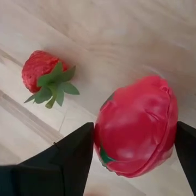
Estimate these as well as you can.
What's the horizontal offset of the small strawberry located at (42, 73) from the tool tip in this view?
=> Left: 2.4 inches
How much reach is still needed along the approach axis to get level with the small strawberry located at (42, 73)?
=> 0.8 inches
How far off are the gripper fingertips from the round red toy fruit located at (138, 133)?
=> 0.8 inches
